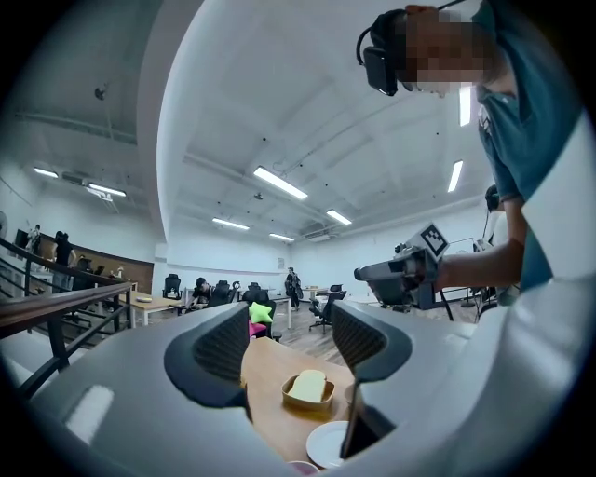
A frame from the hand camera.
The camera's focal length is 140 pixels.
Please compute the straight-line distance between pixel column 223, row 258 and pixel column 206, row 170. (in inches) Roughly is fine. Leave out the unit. 151
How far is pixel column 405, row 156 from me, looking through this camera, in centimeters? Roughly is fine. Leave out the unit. 282
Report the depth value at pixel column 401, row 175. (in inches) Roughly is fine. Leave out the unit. 138
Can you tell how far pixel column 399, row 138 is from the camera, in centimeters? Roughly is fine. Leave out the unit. 238
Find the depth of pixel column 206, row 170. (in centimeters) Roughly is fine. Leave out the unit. 278
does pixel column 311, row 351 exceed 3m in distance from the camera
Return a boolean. false
